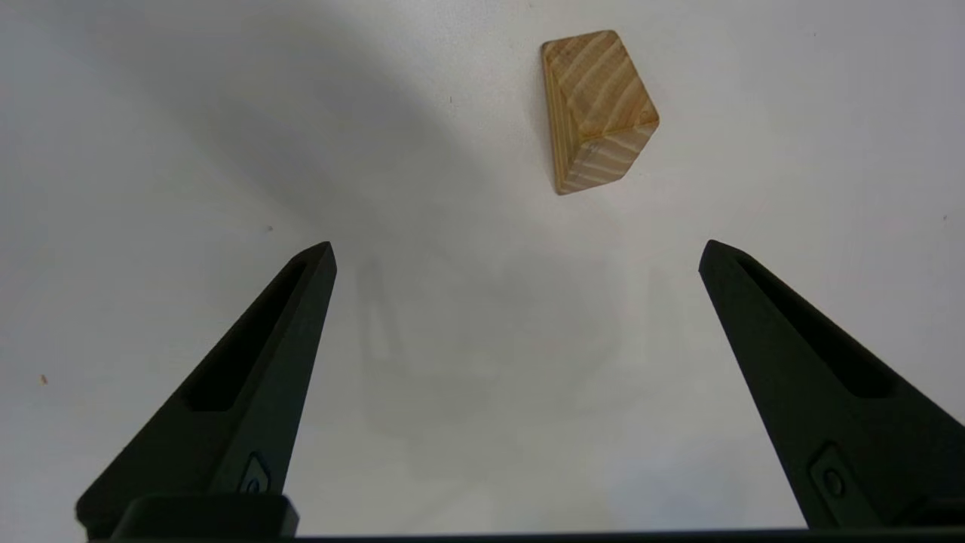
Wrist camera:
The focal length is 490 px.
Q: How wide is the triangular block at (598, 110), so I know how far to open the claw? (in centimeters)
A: 3.1 cm
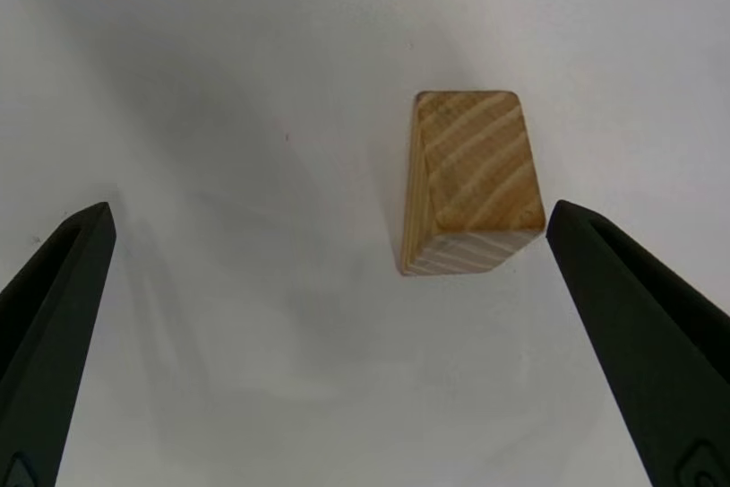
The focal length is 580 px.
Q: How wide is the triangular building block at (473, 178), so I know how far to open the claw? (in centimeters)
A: 2.9 cm
